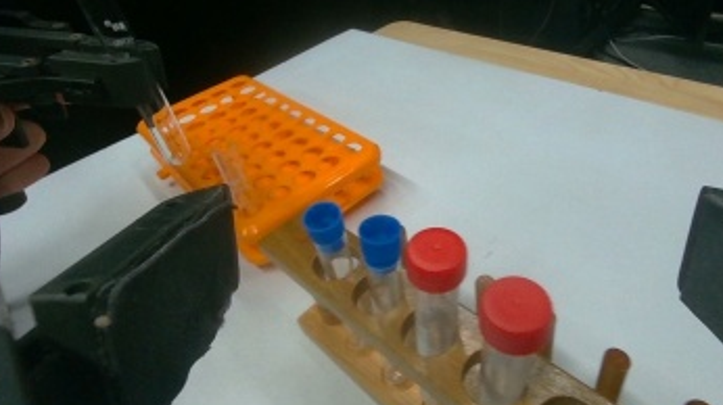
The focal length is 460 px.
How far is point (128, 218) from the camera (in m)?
0.407
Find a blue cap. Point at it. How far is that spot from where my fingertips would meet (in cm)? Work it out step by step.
Where the fingertips would meet: pixel (446, 203), depth ≈ 11.2 cm
Blue cap: pixel (379, 228), depth ≈ 17.1 cm
Forward = object depth − fingertip depth = 17.1 − 11.2 = 5.9 cm
Right of the fingertips ≈ -2.1 cm
Down from the fingertips ≈ 1.3 cm
Total distance = √(forward² + right² + down²) = √(5.9² + (-2.1)² + 1.3²) = 6.4 cm
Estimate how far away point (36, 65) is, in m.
0.202
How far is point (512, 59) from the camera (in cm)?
57.7
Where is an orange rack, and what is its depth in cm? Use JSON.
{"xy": [289, 159], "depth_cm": 36.0}
